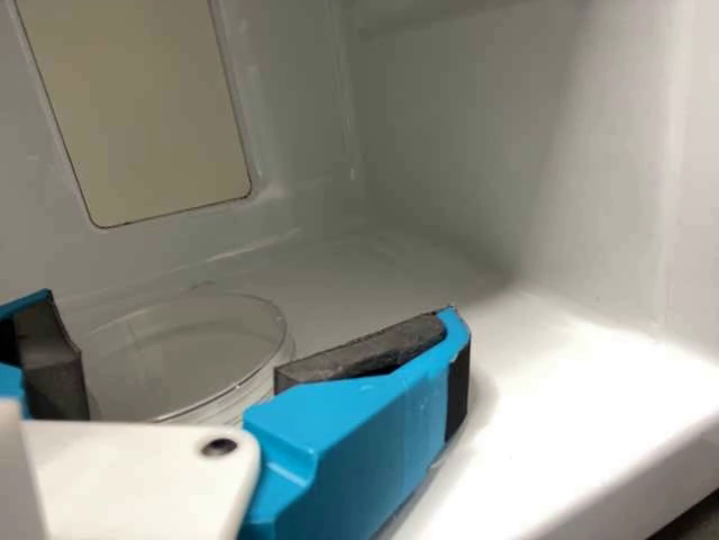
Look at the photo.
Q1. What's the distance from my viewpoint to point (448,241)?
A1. 23.0 centimetres

